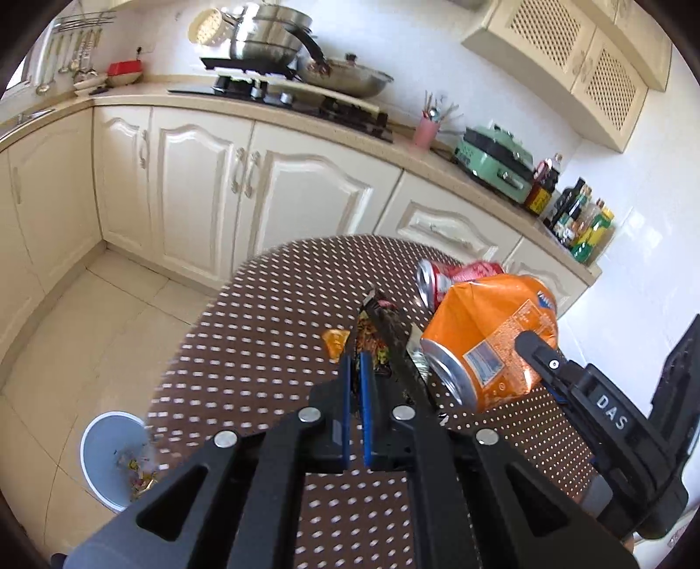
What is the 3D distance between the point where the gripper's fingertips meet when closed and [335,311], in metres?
0.131

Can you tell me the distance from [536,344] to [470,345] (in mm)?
47

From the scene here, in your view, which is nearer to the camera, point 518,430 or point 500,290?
point 500,290

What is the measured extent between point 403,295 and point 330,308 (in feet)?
0.327

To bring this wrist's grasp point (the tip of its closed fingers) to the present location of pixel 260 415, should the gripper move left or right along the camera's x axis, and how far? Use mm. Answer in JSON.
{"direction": "left", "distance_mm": 63}

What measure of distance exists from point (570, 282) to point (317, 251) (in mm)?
932

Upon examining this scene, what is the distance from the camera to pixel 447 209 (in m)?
0.670

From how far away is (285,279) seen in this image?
26.9 centimetres

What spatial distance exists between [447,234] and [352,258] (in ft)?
1.589

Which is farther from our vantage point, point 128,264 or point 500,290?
point 128,264

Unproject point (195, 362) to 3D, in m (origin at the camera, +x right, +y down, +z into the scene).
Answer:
(-0.117, 0.052, 0.172)

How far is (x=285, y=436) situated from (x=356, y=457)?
0.115m

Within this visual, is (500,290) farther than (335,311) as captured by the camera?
No

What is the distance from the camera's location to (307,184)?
67.8cm

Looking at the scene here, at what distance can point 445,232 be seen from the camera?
717mm

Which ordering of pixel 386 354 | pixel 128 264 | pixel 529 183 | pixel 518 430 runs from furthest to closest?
pixel 128 264 → pixel 529 183 → pixel 518 430 → pixel 386 354

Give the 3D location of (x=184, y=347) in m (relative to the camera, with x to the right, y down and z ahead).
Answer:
(-0.132, 0.043, 0.180)

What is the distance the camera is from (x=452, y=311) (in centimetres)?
17.9

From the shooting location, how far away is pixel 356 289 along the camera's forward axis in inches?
11.59

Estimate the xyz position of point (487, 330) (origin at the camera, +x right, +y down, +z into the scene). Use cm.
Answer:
(9.1, 2.5, 16.5)

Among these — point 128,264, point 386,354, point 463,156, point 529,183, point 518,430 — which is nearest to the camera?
point 386,354

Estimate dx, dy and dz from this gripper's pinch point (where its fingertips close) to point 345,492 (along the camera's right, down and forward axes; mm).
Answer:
(-4, 97, 13)

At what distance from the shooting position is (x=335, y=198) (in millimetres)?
699

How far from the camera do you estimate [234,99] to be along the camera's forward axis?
1.819 ft

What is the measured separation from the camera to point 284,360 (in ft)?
0.670

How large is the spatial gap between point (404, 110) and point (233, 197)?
0.796 meters

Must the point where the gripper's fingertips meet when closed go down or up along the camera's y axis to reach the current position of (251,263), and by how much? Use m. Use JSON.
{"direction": "up", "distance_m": 0.067}
